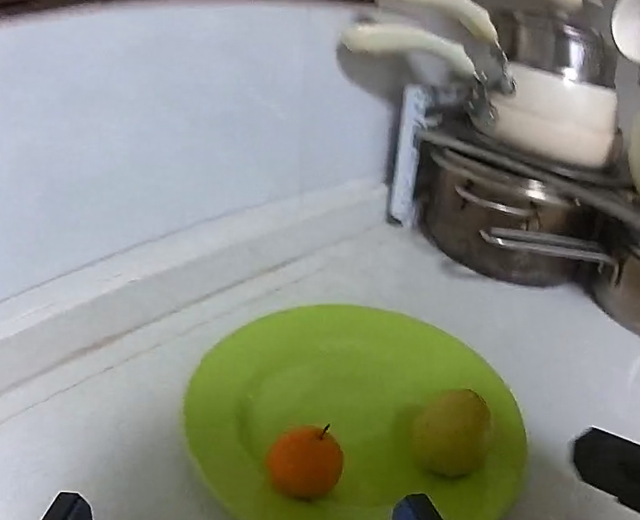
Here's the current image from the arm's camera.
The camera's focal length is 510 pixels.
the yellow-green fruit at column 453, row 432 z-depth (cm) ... 26
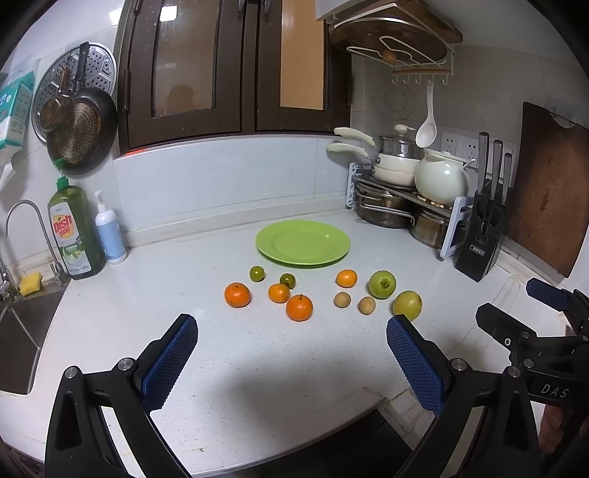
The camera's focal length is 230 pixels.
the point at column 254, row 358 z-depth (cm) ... 27
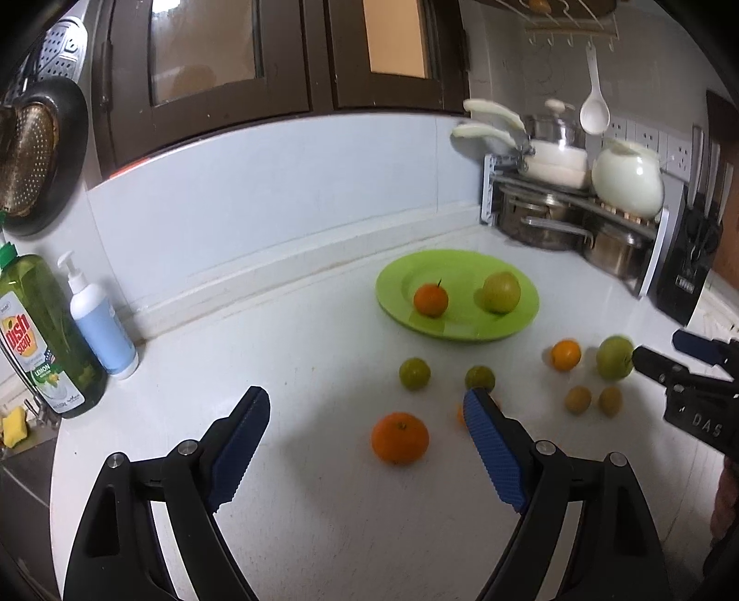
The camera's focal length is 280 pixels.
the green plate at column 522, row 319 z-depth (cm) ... 30
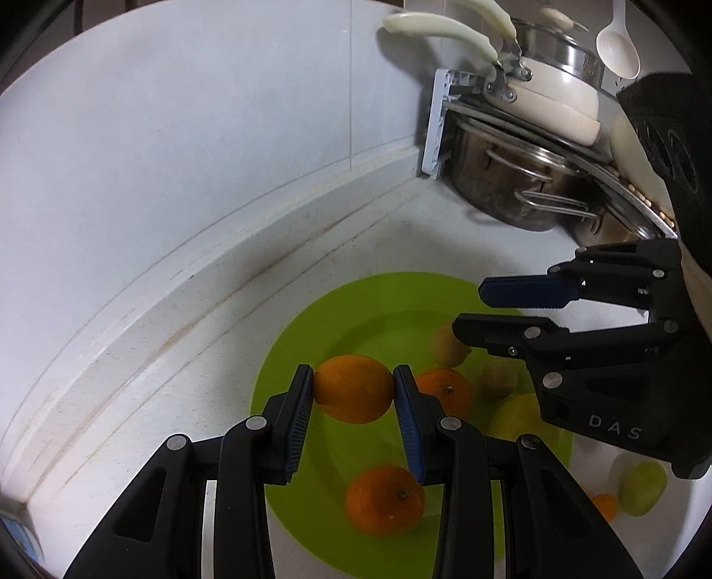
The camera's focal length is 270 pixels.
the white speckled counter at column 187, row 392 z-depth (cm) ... 17
